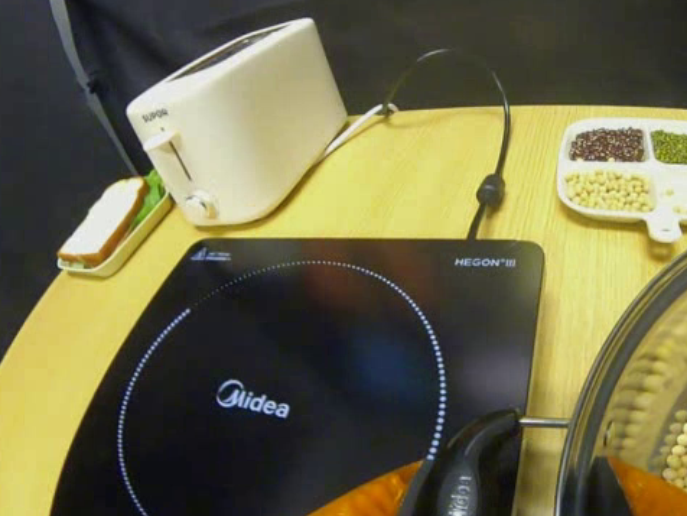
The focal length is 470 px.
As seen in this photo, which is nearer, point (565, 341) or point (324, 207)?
point (565, 341)

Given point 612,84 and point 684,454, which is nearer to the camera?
point 684,454

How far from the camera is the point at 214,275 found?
1.016ft

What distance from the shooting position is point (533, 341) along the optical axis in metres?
0.186

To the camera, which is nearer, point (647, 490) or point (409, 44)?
point (647, 490)

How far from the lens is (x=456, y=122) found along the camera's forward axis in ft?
1.529

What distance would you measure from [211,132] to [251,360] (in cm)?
22.1

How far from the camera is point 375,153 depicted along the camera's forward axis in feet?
1.518

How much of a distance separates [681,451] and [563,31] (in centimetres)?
50.1

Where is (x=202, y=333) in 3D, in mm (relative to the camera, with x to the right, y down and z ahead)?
(-88, 48, 267)

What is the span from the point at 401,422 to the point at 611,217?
0.683ft

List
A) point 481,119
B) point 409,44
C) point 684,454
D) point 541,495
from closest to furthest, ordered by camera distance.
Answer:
point 684,454, point 541,495, point 481,119, point 409,44

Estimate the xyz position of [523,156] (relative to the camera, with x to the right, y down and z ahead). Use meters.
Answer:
(0.152, -0.103, 0.373)

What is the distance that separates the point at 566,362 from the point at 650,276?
8.6cm

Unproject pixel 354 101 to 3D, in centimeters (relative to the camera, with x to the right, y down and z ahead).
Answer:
(0.1, -23.6, 60.0)

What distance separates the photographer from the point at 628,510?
3.12 inches

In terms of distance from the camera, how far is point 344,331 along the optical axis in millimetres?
229

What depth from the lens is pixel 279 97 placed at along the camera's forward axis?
0.409 m

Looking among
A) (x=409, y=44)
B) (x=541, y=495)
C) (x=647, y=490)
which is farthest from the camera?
(x=409, y=44)

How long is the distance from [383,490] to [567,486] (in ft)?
0.175

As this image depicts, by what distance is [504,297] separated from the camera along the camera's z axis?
21.0 centimetres

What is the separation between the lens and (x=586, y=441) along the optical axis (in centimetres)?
11.0

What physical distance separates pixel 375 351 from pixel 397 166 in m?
0.263
